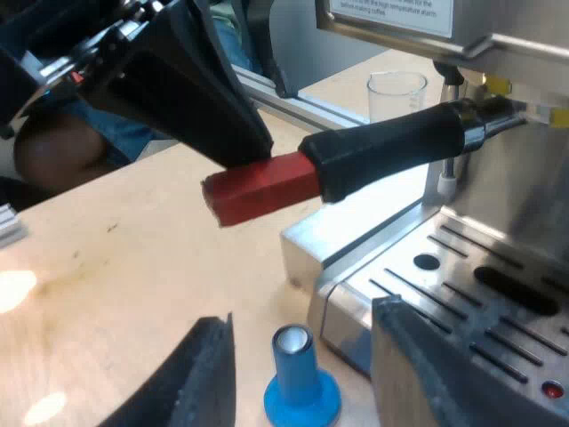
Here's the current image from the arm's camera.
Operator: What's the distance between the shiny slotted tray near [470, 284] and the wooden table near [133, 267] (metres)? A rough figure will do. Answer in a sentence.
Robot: The distance of the shiny slotted tray near [470, 284] from the wooden table near [133, 267] is about 0.29 m.
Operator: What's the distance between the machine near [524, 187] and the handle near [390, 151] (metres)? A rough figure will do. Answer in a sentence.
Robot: The distance of the machine near [524, 187] from the handle near [390, 151] is about 0.16 m.
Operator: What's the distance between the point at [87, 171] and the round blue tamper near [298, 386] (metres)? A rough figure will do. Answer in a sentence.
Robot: The distance of the point at [87, 171] from the round blue tamper near [298, 386] is about 1.01 m.
